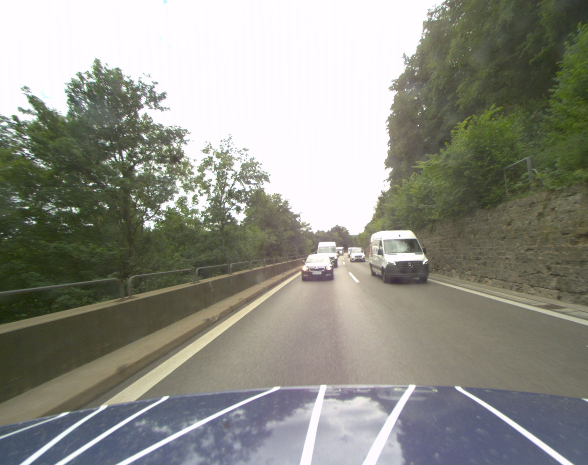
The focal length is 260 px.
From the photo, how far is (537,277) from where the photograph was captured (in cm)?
684

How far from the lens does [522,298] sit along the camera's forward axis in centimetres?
702

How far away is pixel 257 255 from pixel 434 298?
81.6 ft

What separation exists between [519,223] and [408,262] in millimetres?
5072

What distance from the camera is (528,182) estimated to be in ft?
28.2

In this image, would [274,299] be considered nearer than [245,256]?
Yes

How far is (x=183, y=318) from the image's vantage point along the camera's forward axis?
6.15 metres

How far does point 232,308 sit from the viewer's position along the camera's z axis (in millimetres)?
7649

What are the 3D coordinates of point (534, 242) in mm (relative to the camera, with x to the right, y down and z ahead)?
(7387, 298, 7265)

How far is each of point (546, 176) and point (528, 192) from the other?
0.83 metres

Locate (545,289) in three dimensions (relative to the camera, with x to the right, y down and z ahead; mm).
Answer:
(7002, 1577, 6440)

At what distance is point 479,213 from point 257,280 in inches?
412

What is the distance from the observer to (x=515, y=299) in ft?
23.6

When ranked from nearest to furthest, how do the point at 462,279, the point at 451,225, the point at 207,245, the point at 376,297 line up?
the point at 376,297 < the point at 462,279 < the point at 451,225 < the point at 207,245

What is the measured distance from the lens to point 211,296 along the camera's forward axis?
25.1 feet

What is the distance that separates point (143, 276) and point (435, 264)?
1469 centimetres

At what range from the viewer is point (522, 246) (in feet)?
25.4

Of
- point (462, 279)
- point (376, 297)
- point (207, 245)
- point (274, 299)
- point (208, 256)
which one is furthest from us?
point (207, 245)

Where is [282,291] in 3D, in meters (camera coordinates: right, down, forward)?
(-0.45, 2.57, 11.35)

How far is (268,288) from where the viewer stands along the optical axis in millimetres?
11320

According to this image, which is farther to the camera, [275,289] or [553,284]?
[275,289]

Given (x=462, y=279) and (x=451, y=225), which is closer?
(x=462, y=279)

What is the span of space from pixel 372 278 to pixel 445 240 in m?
4.57
